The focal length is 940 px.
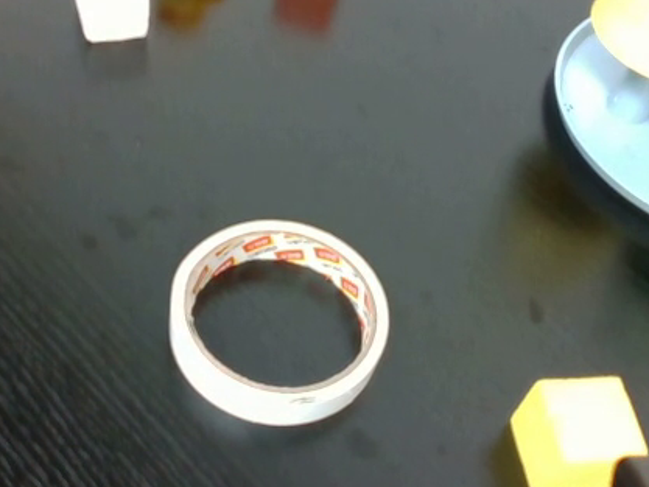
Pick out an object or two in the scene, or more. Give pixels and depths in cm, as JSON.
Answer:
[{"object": "tape roll", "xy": [277, 322], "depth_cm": 38.6}, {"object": "yellow block", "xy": [578, 436], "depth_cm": 34.5}]

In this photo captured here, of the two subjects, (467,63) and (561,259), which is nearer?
(561,259)

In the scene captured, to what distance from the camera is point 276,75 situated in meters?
0.472

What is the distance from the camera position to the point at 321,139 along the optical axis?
0.452m

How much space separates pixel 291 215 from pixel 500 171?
4.33 inches

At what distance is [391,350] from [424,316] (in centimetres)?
2.4

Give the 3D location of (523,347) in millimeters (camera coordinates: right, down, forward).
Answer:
(85, 45, 403)

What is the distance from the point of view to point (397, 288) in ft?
1.341

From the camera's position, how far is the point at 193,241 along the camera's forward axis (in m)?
0.403

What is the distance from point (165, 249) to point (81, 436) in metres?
0.090

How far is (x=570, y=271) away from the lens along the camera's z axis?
1.420ft

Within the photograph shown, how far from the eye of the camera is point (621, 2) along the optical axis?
1.445ft

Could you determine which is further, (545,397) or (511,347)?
(511,347)

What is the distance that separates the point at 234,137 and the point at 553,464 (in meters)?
0.205

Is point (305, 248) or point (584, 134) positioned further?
point (584, 134)

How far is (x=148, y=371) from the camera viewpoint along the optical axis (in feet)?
1.188

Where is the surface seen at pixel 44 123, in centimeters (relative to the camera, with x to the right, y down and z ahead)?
(-12.7, -5.4, 42.5)

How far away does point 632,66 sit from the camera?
1.452ft
